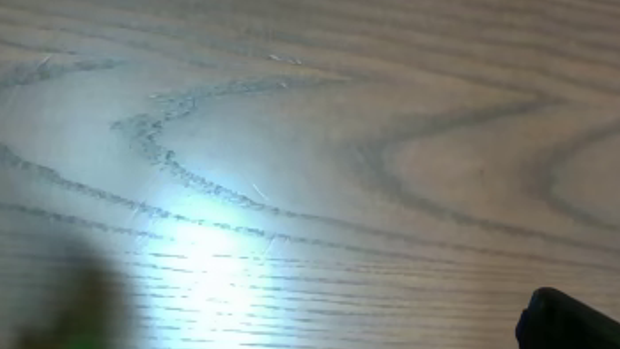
Q1. Estimate the camera's range to the spot at pixel column 217, row 213. Reply in plain English.
A1. I'd estimate 284 mm.

Q2. At what distance from the camera does the spot at pixel column 617, row 98 appear? Reply in plain English.
A2. 313 mm from the camera.

Q3. What is the distance between the camera and the spot at pixel column 38, row 335? Reply in plain English.
A3. About 286 mm from the camera.

Q4. Give the 3D distance separating the spot at pixel column 617, row 98 and the spot at pixel column 349, row 218. Reply in plain English.
A4. Close to 150 mm.

Q5. Compute the depth of the spot at pixel column 234, row 293 in camera coordinates. Reply in plain English.
A5. 302 mm, roughly.

Q6. How far is the spot at pixel column 59, row 227 from me, looking through this camera? Reply in plain English.
A6. Maybe 268 mm.

